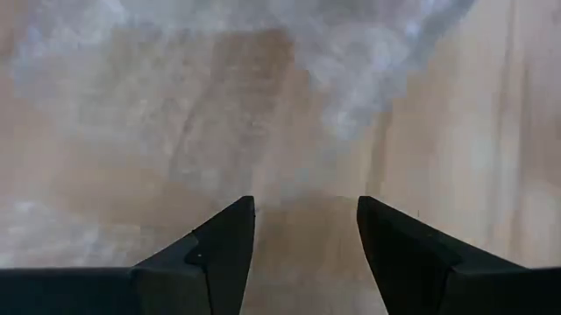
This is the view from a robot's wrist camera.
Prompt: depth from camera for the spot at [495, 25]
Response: 16.9 cm.

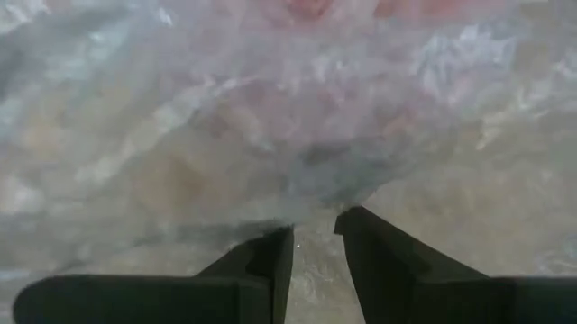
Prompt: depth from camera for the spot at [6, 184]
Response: 13.8 cm.

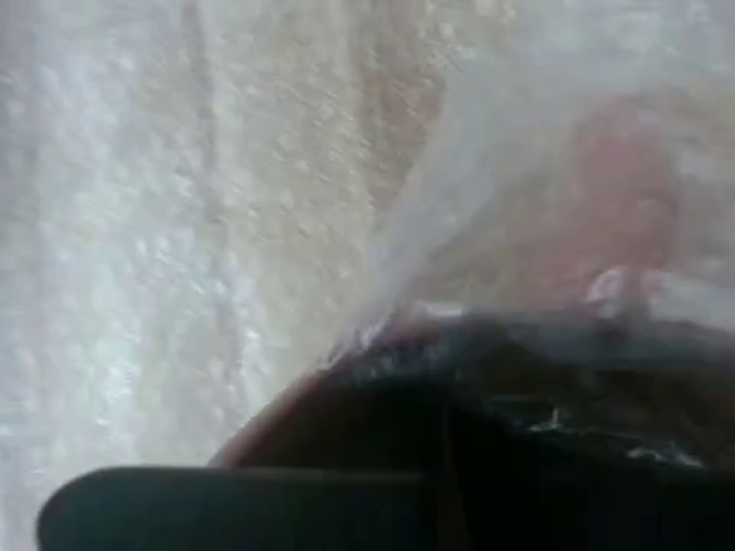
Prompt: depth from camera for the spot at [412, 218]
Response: 13.0 cm.

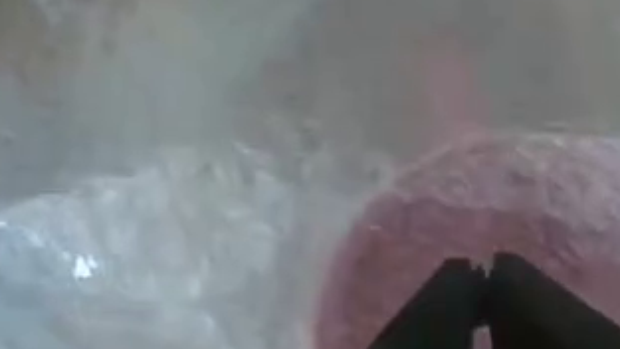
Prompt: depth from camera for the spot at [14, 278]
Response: 23.8 cm.

